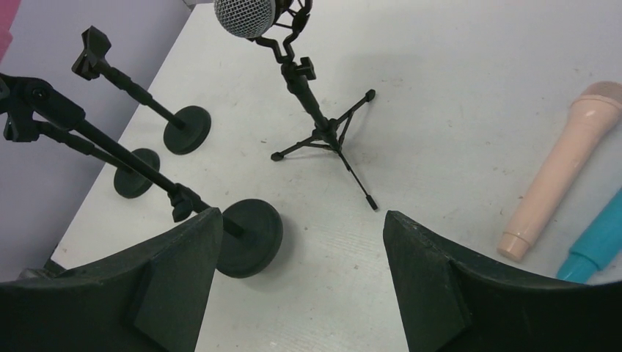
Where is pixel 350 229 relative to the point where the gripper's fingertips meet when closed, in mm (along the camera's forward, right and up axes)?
(298, 62, -58)

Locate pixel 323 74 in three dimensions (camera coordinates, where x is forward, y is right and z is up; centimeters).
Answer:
(58.3, 2.8, 18.5)

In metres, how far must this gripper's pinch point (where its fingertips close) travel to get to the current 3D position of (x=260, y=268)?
0.301

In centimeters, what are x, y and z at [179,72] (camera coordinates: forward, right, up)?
(75.2, -30.7, 24.3)

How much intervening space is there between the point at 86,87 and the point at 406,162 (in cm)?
70.6

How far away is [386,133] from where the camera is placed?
0.487m

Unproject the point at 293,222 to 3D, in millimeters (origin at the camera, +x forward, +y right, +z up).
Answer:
(486, -24, -72)

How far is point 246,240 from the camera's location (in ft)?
1.447

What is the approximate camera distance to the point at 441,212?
41.2 centimetres

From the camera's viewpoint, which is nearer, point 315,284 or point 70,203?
point 315,284

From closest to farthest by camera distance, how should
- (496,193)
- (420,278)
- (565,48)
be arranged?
(420,278) < (496,193) < (565,48)

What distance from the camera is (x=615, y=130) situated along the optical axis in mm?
375

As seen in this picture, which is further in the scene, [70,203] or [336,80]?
[70,203]

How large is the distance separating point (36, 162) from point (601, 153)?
3.120ft

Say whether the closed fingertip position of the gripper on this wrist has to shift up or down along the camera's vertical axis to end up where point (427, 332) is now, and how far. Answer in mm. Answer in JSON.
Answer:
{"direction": "down", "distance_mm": 29}

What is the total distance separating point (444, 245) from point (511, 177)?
1.210 ft

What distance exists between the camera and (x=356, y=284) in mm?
416

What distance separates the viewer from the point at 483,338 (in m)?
0.066

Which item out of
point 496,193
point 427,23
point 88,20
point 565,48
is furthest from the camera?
point 88,20

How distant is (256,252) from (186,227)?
325mm

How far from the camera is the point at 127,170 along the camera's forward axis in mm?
648

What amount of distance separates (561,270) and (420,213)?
0.513 feet

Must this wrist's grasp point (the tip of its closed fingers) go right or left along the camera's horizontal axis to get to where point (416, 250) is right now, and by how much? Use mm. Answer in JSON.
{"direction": "right", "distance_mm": 39}

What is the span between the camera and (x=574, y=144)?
355 millimetres

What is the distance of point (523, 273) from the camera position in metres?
0.078

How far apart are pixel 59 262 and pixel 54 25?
481 mm

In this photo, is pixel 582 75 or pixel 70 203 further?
pixel 70 203
